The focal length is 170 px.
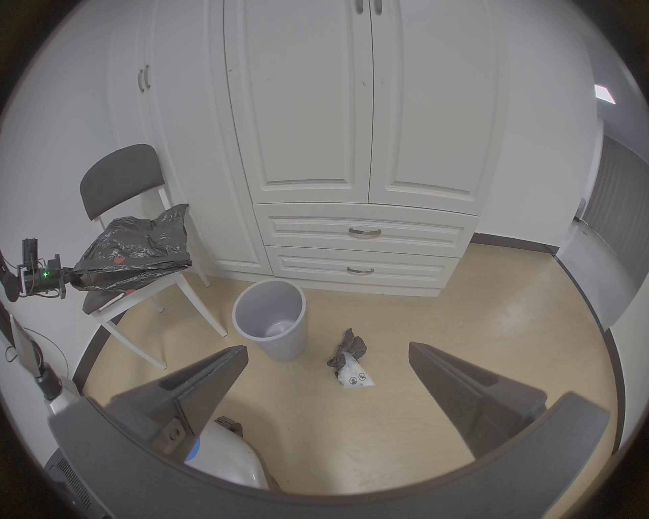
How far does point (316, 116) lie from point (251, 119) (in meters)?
0.191

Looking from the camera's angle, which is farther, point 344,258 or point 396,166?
point 344,258

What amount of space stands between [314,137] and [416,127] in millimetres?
277

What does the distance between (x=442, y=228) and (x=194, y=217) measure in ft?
3.274

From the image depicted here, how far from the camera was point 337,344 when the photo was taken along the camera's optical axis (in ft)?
2.073

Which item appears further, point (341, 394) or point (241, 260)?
point (241, 260)

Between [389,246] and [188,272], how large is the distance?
1.209 m

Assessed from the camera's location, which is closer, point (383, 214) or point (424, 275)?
point (383, 214)

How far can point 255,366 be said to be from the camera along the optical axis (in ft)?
1.866

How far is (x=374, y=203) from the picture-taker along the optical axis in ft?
1.707

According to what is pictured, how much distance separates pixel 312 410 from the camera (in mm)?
454

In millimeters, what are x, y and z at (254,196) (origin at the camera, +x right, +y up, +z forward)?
(-244, 220, 564)

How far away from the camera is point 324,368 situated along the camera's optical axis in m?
0.564

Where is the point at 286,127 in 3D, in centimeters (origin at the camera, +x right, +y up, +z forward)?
(-10.6, 36.5, 41.0)

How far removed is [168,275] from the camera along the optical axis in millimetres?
402

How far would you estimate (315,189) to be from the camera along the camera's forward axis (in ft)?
1.713

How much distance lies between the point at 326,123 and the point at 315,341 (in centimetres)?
72.5

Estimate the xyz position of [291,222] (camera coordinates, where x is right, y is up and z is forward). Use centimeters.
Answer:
(-11.7, 13.4, 61.1)

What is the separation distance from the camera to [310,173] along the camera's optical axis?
0.492 meters

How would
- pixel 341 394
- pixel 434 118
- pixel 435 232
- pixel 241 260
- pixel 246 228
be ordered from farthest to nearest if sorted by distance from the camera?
pixel 241 260, pixel 246 228, pixel 435 232, pixel 341 394, pixel 434 118

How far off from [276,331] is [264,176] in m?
0.592

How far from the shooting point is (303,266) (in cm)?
75.2

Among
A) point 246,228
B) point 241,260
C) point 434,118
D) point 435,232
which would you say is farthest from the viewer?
point 241,260
